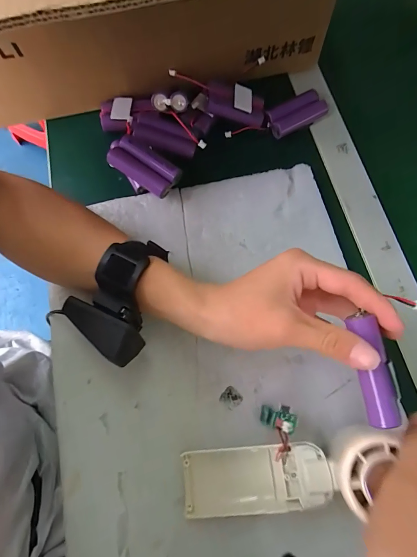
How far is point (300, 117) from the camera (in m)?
0.338
